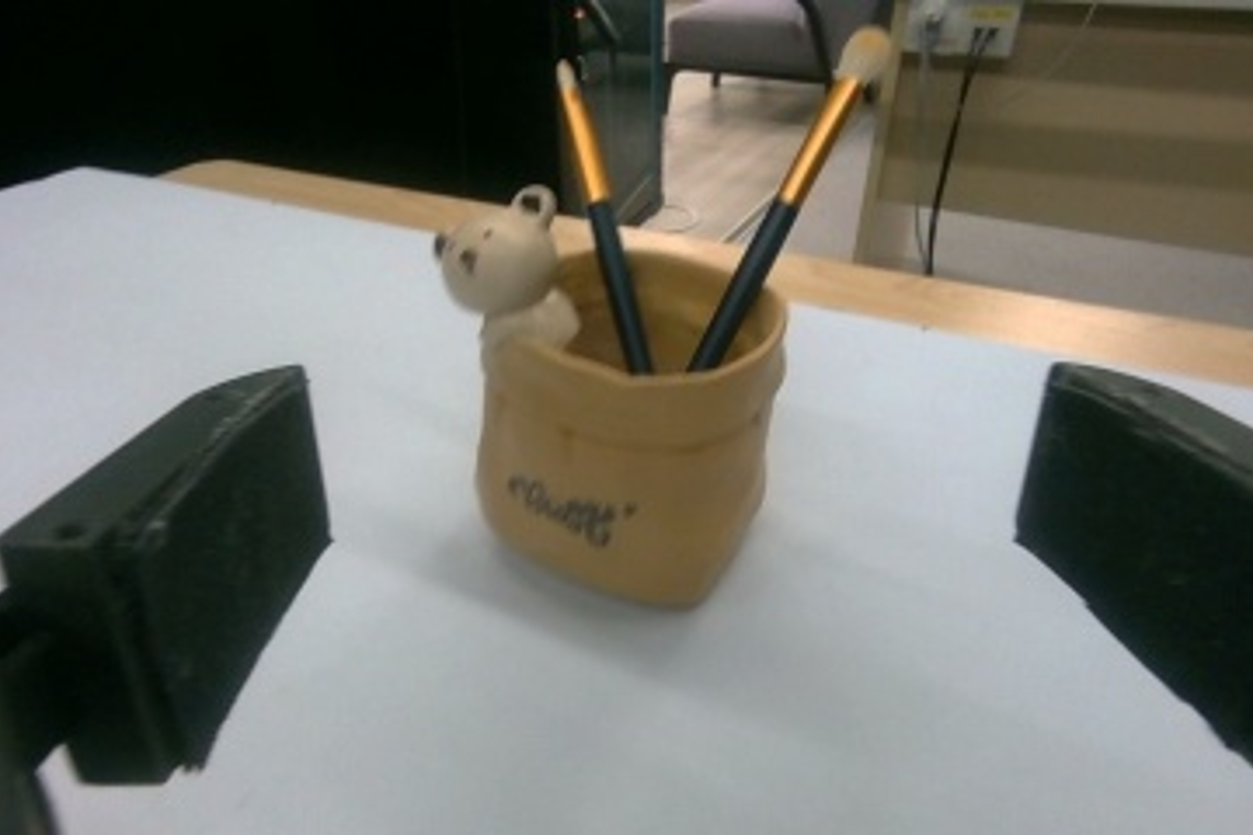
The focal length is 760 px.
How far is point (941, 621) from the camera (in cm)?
20.5
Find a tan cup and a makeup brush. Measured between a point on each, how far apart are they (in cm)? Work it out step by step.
Tan cup: pixel (621, 457), depth ≈ 18.1 cm
Makeup brush: pixel (868, 46), depth ≈ 19.1 cm
Gap across the image ≈ 12.1 cm
Depth gap = 19.1 − 18.1 = 1.0 cm
Distance = √(gap across the image² + depth gap²) = √(12.1² + 1.0²) = 12.1 cm
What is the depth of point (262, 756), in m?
0.18
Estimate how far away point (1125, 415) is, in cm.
7.8
